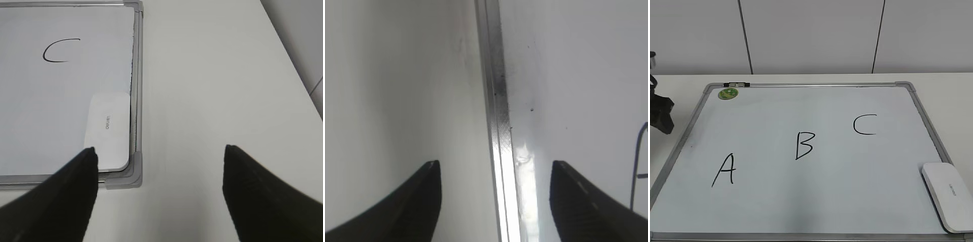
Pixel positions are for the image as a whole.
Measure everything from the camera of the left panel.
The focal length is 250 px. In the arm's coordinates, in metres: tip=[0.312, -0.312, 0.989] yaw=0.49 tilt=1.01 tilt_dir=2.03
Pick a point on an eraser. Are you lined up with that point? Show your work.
Eraser: at (108, 129)
Where the gripper would land, going straight down: (151, 231)
Gap right in the image ≈ -0.063 m
Gap up in the image ≈ 0.132 m
Image right, in the arm's axes = (cos(yaw), sin(yaw)) = (cos(0.49), sin(0.49)) = (0.882, 0.471)
Image up, in the arm's axes = (-sin(yaw), cos(yaw)) = (-0.471, 0.882)
Move = gap right × image right + gap up × image up = -0.063 × (0.882, 0.471) + 0.132 × (-0.471, 0.882) = (-0.118, 0.087) m
Goal = tip + move = (0.312, -0.312) + (-0.118, 0.087) = (0.194, -0.225) m
Length of the move = √((-0.118)² + 0.087²) = 0.147 m
Lined up (within 0.02 m)? 0.147 ≥ 0.02, so no
